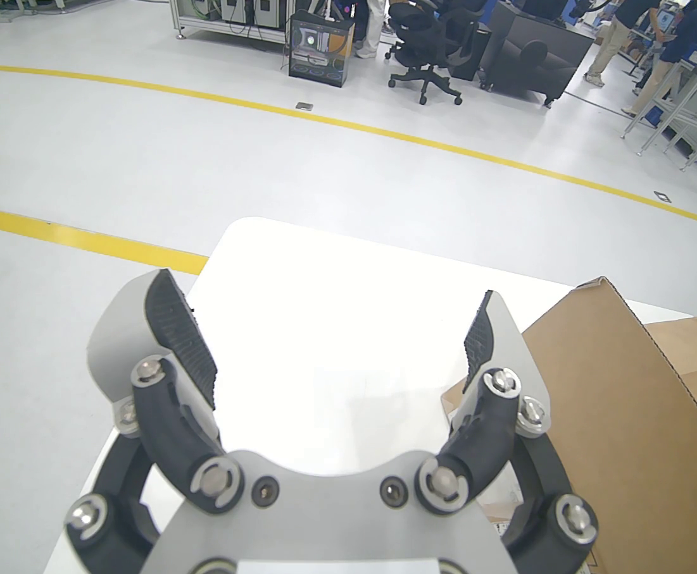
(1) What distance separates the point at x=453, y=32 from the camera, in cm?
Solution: 229.4cm
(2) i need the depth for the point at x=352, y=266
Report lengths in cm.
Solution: 53.5cm
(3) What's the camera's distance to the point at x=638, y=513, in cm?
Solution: 18.4cm
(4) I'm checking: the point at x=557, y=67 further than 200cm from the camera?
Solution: yes
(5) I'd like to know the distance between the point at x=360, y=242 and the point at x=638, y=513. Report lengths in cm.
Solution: 48.4cm
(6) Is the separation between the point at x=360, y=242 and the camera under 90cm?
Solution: yes
